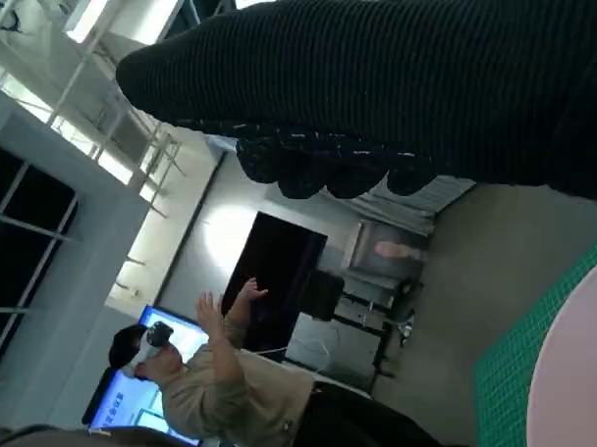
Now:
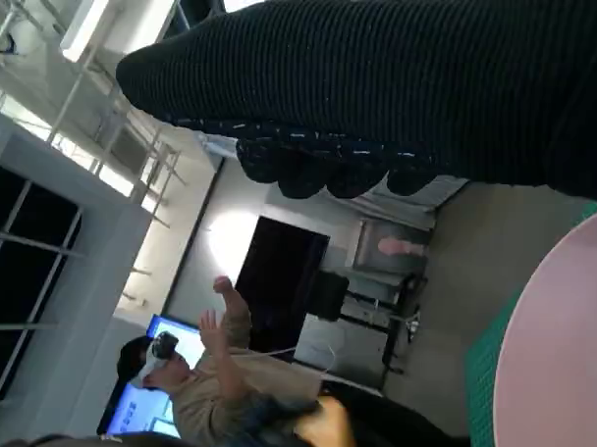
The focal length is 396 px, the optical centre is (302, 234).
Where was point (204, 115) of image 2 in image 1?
on the gripper
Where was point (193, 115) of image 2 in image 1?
on the gripper
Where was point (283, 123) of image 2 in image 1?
on the gripper
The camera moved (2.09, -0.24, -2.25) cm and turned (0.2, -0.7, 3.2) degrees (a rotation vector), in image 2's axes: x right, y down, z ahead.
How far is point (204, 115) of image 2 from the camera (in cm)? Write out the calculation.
In image 1: it moves with the camera, so can't triangulate
Depth ≈ 8.0 cm
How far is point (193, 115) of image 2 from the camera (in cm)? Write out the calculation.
In image 1: it moves with the camera, so can't triangulate
Depth ≈ 8.1 cm
